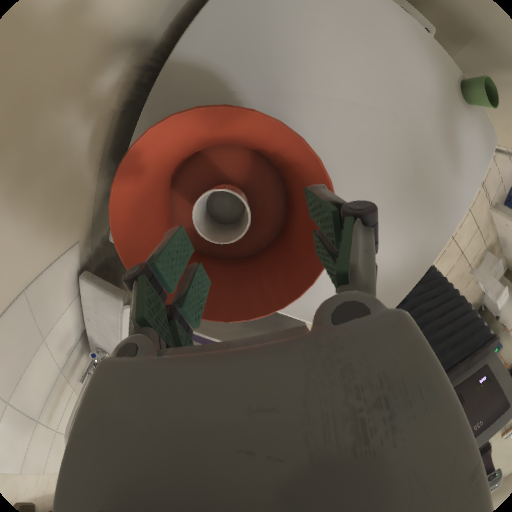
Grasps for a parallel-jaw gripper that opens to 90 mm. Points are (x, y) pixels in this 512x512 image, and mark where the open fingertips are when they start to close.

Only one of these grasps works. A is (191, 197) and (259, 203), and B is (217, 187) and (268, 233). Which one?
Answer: A

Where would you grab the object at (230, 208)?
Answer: [[196, 192], [255, 217]]

